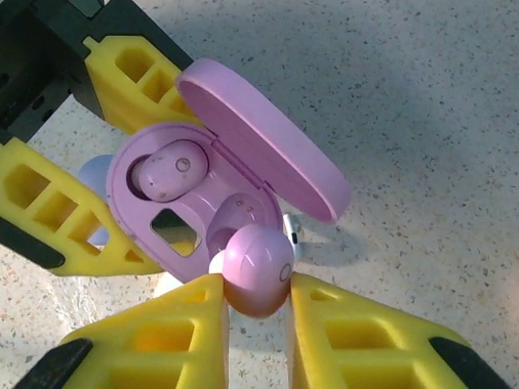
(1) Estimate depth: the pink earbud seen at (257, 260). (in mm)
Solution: Depth: 83 mm.
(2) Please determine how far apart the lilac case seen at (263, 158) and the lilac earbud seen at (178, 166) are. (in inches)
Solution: They're about 1.0 in apart.
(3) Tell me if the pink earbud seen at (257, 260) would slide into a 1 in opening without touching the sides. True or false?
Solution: true
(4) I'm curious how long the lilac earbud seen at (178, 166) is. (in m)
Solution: Around 0.021 m long.
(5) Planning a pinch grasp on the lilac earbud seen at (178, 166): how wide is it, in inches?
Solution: Best guess: 0.6 in.
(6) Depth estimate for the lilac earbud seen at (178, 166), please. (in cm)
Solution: Maybe 11.5 cm.
